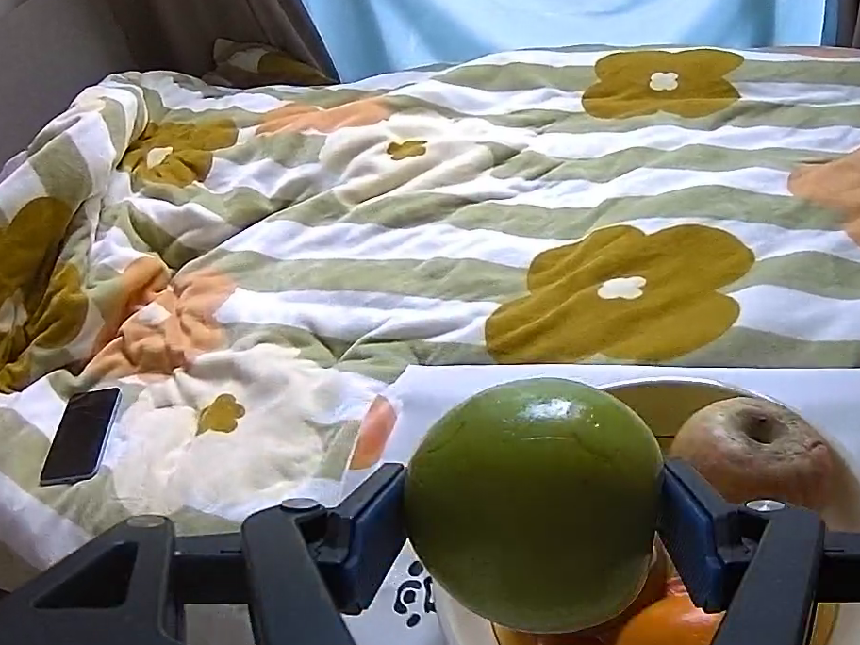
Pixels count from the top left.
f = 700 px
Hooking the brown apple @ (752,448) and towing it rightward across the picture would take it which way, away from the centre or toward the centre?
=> away from the centre
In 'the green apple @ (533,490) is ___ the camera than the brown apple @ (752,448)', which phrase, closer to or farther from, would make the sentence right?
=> closer to
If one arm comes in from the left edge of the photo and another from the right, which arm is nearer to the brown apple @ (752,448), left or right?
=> right
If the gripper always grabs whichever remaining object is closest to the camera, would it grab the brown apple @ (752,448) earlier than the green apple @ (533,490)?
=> no
